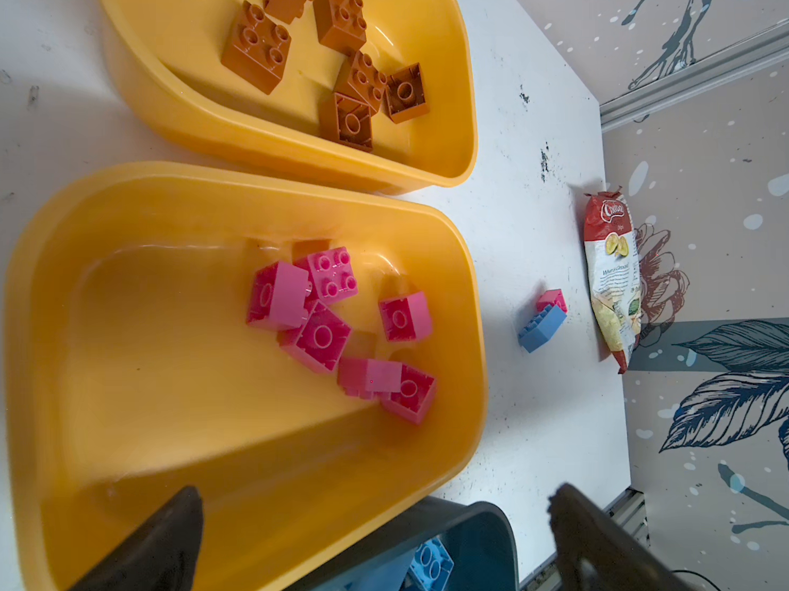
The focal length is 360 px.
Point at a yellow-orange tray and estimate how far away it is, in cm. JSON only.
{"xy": [31, 317], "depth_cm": 10.6}
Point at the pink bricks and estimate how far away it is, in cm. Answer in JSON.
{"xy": [321, 338], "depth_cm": 22.4}
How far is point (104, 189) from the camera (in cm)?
12.1
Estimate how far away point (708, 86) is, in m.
0.66
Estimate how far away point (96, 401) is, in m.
0.16
